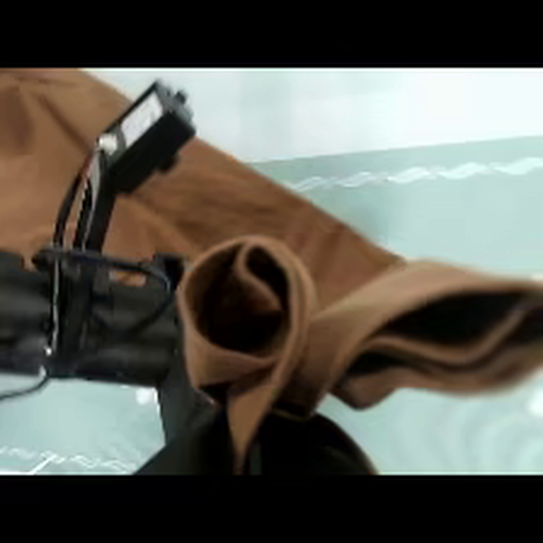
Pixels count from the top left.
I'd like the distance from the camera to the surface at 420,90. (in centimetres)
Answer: 38.8 cm
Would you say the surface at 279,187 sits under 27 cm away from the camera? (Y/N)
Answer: N
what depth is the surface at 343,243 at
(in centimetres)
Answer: 40.6 cm
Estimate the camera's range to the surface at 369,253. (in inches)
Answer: 15.8 in
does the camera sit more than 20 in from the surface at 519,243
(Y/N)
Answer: N
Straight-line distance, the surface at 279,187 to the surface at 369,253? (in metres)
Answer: 0.085 m
